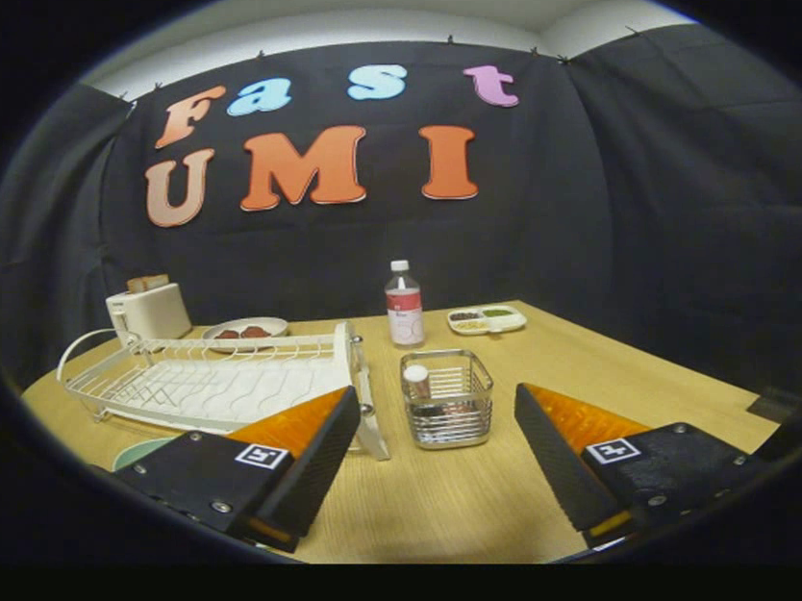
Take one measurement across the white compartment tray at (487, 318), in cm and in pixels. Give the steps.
True size ≈ 16.7 cm
Opposite edges: (448, 323), (526, 317)
Size in the image = sqrt((526 - 448)^2 + (323 - 317)^2) = 78 px
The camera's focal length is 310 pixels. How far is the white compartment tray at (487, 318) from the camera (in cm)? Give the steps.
Depth = focal length * true size / size in the image = 310 * 16.7 / 78 = 66.4 cm
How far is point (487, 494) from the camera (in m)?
0.187
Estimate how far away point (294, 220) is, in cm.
74.9
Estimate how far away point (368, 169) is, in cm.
75.4
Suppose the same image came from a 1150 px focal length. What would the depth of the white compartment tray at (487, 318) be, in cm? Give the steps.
Depth = focal length * true size / size in the image = 1150 * 16.7 / 78 = 246.2 cm
